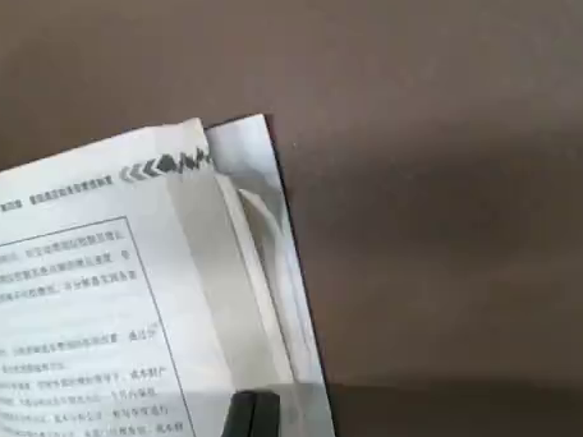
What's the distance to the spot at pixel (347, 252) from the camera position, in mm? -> 138 millimeters.
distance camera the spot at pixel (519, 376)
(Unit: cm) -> 12.0 centimeters.
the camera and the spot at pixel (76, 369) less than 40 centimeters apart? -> Yes.
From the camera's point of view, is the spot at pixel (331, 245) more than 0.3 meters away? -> No.
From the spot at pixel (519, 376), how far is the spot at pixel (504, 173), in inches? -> 2.0 inches.
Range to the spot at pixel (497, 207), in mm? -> 116 millimeters.
